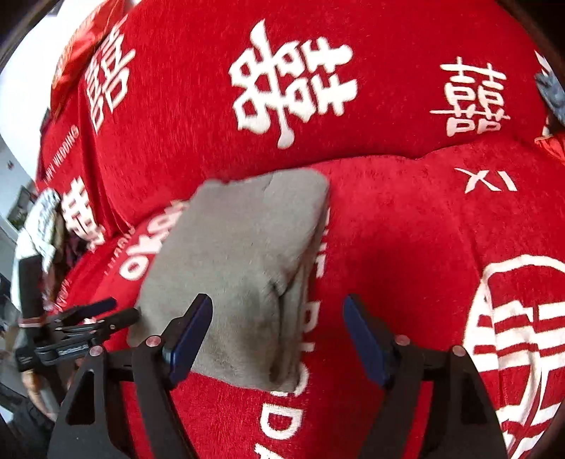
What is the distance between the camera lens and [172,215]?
0.457m

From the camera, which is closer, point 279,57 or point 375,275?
point 375,275

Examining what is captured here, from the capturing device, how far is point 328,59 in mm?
222

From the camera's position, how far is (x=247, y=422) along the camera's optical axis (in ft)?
0.431

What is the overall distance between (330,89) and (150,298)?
13.82 inches

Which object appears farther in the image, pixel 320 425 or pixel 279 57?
pixel 279 57

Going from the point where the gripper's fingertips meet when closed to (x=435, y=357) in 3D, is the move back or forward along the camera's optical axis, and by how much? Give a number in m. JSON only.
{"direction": "back", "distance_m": 0.070}

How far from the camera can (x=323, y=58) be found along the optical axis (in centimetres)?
22.2

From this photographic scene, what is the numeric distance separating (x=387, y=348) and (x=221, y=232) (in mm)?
206

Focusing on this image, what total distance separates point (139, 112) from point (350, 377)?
51.5 centimetres

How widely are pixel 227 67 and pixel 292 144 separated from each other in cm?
16.8

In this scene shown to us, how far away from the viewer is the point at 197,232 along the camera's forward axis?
0.833 ft

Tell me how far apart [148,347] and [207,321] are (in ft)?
0.140

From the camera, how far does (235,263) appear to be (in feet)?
0.641

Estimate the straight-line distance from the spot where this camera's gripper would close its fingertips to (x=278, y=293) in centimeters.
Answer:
4.2

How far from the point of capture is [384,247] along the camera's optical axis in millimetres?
199

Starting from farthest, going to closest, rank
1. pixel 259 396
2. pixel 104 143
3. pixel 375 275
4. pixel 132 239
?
pixel 132 239 → pixel 104 143 → pixel 375 275 → pixel 259 396

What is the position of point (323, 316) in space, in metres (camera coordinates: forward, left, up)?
(0.174, -0.039, -0.064)

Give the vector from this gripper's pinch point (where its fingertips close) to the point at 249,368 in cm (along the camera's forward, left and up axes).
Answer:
(0.3, 2.0, -5.2)

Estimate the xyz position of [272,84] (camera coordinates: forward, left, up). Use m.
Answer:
(0.254, 0.006, 0.226)

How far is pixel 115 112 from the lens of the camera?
31.5cm

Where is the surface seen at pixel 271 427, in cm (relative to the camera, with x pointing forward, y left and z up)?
(12.4, 0.4, -14.6)

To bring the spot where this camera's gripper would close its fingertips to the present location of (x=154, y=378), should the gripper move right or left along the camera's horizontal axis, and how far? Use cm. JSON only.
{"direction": "left", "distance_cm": 4.1}

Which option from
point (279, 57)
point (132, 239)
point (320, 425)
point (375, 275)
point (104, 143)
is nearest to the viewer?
point (320, 425)

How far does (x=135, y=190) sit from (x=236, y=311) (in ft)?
1.462

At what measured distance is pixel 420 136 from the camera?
10.91 inches

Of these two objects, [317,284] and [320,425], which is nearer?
[320,425]
